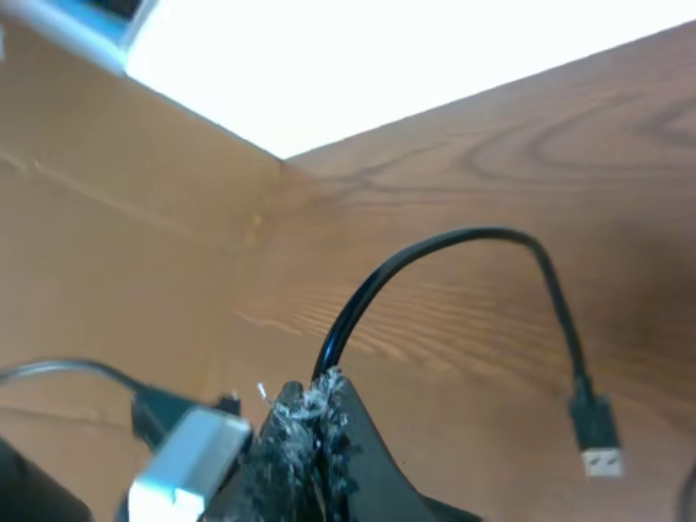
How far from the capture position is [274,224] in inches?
36.07

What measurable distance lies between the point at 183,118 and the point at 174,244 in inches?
9.58

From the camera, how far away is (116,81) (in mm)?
806

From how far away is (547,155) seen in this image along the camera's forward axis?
0.496 metres

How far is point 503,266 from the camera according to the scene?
1.607 feet

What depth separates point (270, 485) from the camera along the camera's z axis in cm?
6.3

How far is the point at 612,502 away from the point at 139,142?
2.763 ft

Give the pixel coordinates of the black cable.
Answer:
(485, 235)

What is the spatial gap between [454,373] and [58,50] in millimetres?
807

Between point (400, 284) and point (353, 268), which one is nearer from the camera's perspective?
point (400, 284)

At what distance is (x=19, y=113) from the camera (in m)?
0.721

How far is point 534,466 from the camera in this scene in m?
0.400

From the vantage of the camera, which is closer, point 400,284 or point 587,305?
point 587,305

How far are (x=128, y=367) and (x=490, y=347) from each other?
0.653 meters

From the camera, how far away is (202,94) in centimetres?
81.3

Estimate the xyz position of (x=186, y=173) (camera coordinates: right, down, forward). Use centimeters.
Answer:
(-31.2, -16.9, 88.2)

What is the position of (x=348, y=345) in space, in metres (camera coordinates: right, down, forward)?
(0.000, 0.112, 0.624)

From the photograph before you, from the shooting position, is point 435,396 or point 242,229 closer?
point 435,396
